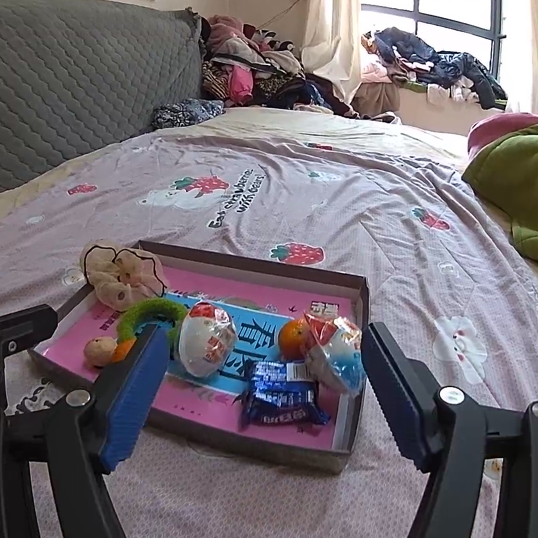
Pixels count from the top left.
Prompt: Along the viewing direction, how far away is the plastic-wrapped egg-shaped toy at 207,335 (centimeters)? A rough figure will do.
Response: 27 centimeters

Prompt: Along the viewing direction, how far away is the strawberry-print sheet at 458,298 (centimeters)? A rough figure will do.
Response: 38 centimeters

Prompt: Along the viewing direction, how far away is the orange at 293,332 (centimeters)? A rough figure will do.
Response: 29 centimeters

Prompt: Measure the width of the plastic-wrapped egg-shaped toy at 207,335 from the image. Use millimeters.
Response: 46 millimeters

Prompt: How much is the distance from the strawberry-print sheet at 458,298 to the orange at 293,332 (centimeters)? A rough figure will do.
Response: 24 centimeters

